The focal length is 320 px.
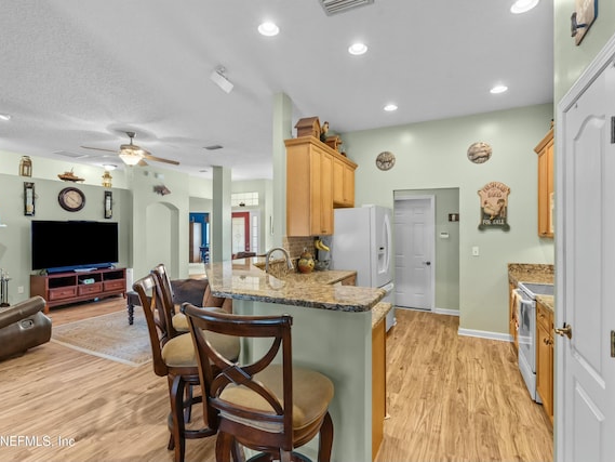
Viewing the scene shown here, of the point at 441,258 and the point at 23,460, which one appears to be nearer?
the point at 23,460

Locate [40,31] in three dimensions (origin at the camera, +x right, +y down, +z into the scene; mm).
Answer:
(-2038, -1517, 2412)

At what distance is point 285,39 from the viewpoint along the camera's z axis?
2.53 meters

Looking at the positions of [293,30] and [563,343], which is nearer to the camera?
[563,343]

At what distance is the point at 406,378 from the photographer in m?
3.03

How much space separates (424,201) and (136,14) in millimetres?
4638

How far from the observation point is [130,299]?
4608 millimetres

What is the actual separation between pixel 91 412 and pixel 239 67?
3140mm

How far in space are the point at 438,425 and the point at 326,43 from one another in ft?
9.89

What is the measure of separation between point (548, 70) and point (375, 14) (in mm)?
1974

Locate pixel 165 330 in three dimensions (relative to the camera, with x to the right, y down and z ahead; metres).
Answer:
(-0.90, 0.63, 2.02)

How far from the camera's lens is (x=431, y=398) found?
2.66m

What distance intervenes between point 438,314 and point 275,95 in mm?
4157

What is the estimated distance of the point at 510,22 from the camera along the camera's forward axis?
235cm

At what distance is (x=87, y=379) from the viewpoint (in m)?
3.01

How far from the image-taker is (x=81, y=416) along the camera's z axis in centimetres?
241

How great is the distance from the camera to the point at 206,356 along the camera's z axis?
1266 millimetres

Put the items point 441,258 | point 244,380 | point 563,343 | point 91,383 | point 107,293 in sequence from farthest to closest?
point 107,293 > point 441,258 > point 91,383 > point 563,343 > point 244,380

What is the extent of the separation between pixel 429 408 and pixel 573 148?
206 cm

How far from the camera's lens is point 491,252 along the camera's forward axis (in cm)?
413

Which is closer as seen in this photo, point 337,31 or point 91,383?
point 337,31

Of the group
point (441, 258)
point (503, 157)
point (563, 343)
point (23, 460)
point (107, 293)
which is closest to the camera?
point (563, 343)

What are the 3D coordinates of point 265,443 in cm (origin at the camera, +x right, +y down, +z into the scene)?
(-16, 79, 119)
